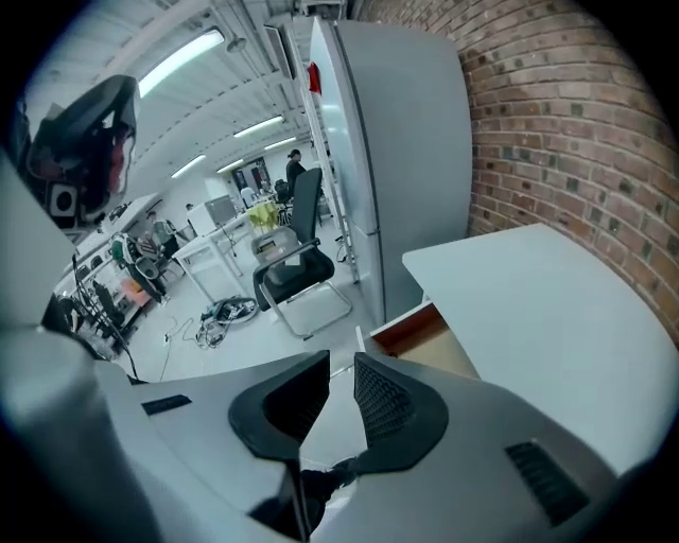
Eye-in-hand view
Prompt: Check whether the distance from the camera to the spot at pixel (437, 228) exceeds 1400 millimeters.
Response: No.

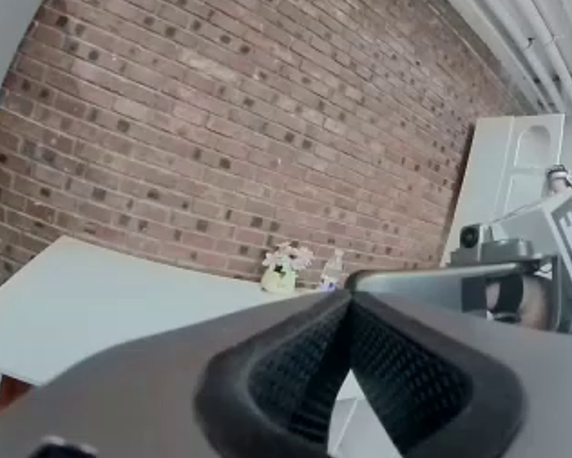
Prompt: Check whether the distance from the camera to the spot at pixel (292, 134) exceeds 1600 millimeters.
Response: No.

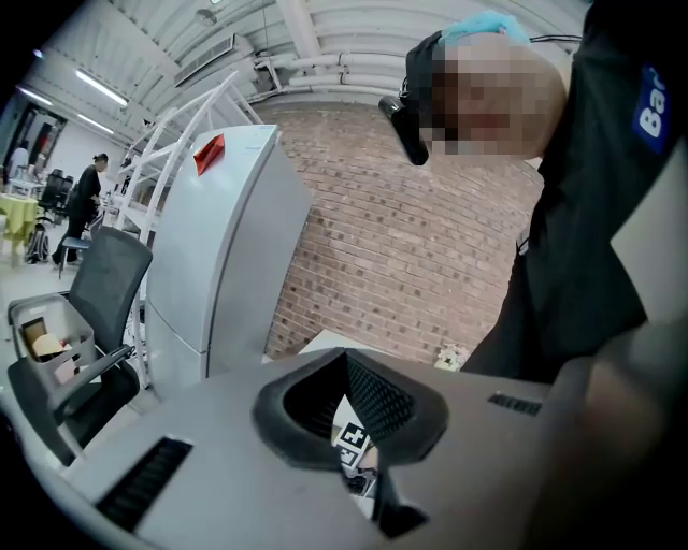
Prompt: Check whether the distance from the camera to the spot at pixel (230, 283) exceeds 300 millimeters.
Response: Yes.

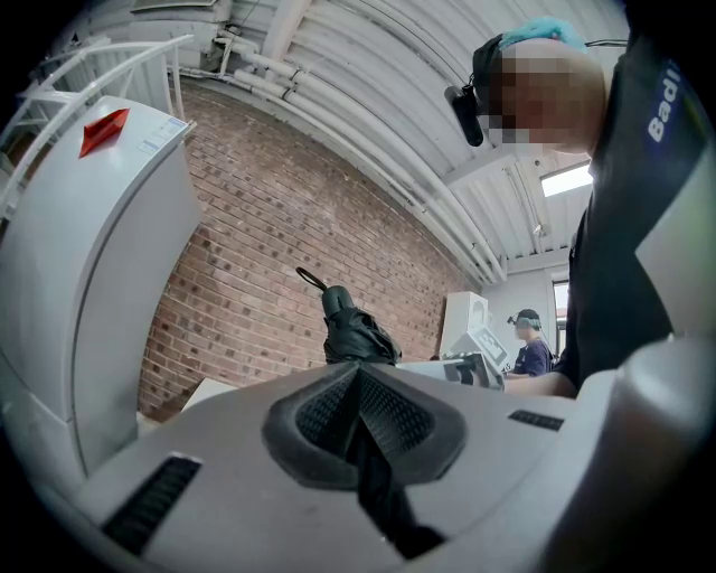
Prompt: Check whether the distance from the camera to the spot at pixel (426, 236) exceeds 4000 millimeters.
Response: No.

